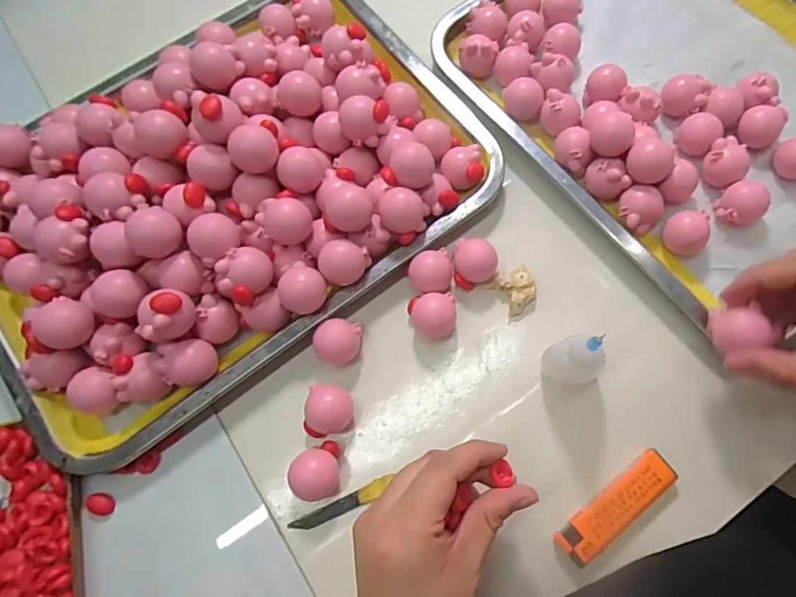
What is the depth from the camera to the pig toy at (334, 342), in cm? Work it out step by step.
Edge pixels: (311, 342), (362, 342)
Real size across the line of sight ≈ 3.3 cm
Apparent size = 362 − 311 = 51 px
Focal length ≈ 480 px
Distance from the camera = focal length × real size ÷ apparent size = 480 × 3.3 ÷ 51 = 31.1 cm
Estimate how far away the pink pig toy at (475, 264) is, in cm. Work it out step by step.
Edge pixels: (475, 238), (475, 284)
Real size across the line of sight ≈ 3.2 cm
Apparent size = 284 − 238 = 46 px
Distance from the camera = focal length × real size ÷ apparent size = 480 × 3.2 ÷ 46 = 33.4 cm
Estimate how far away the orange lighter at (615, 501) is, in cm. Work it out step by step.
Edge pixels: (566, 553), (665, 460)
Real size across the line of sight ≈ 8.2 cm
Apparent size = √((665 − 566)² + (553 − 460)²) = 136 px
Distance from the camera = focal length × real size ÷ apparent size = 480 × 8.2 ÷ 136 = 28.9 cm
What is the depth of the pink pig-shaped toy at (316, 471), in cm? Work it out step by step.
Edge pixels: (313, 447), (313, 501)
Real size across the line of sight ≈ 3.3 cm
Apparent size = 501 − 447 = 54 px
Distance from the camera = focal length × real size ÷ apparent size = 480 × 3.3 ÷ 54 = 29.3 cm
